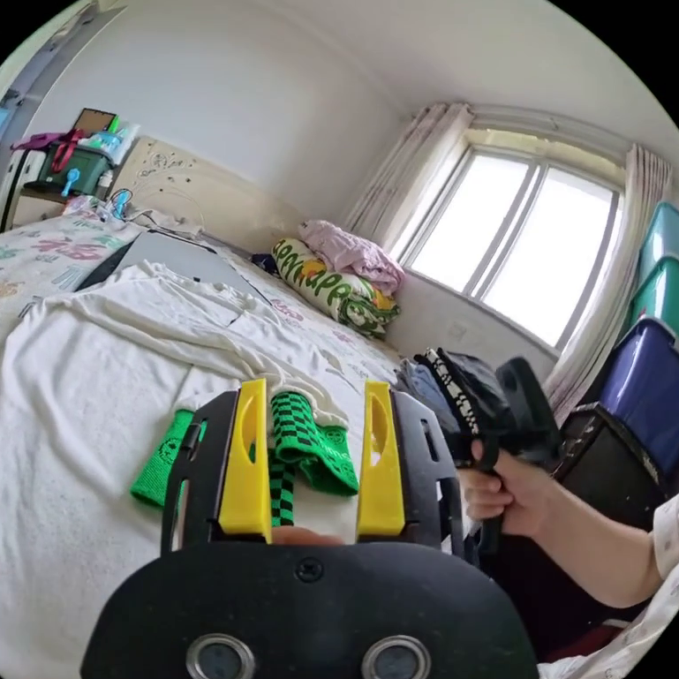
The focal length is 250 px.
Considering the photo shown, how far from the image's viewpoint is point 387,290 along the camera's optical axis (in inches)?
81.23

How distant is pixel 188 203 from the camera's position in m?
1.922

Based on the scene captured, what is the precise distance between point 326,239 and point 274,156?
4.152ft

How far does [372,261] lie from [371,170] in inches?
68.11

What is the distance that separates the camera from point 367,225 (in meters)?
2.540

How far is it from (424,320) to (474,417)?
4.582ft

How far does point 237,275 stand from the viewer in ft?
3.981

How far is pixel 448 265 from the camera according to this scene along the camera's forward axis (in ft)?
7.444

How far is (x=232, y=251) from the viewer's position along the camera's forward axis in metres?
2.242

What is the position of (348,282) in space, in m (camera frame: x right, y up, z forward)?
(0.066, 0.406, 1.754)

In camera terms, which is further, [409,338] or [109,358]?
[409,338]

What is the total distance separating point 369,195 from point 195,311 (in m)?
2.670

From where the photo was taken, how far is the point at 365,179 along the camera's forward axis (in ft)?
8.965

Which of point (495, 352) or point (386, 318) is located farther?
point (386, 318)

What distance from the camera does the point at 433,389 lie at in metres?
0.847

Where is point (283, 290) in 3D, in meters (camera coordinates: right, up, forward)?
(-0.395, 0.362, 1.762)

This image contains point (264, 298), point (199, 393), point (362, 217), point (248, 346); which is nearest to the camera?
point (199, 393)

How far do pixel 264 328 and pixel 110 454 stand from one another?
53.3 cm

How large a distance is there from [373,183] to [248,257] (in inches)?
63.64

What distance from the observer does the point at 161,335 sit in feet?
1.107

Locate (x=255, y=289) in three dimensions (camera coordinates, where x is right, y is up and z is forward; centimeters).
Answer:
(-40.3, 25.3, 116.5)

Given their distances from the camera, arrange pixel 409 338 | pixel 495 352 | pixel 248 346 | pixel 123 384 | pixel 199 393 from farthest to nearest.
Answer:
pixel 409 338 → pixel 495 352 → pixel 248 346 → pixel 199 393 → pixel 123 384

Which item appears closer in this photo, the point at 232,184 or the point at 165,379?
the point at 165,379
